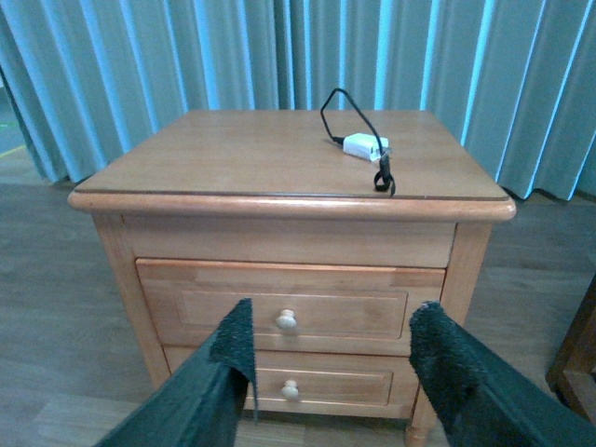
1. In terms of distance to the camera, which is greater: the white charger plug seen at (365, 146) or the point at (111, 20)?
the point at (111, 20)
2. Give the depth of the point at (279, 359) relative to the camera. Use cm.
52.8 cm
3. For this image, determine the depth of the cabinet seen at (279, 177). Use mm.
434 mm
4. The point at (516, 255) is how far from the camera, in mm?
1106 mm
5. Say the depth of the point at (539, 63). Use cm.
119.8 cm
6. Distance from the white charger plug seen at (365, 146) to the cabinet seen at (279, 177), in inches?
4.7 in
